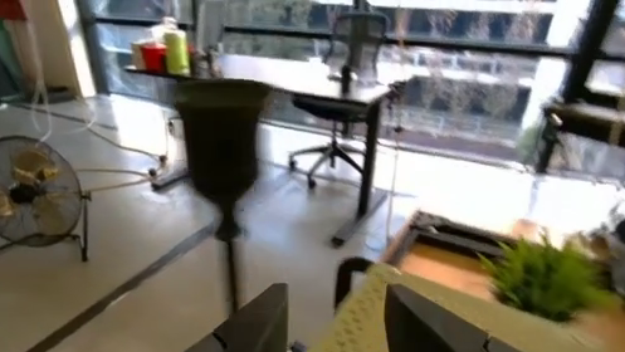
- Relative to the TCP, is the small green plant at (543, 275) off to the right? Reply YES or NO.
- YES
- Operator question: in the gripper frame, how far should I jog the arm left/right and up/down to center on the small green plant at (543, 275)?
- 25.8 cm right, then 14.2 cm down
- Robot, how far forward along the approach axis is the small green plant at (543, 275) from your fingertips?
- 30.4 cm
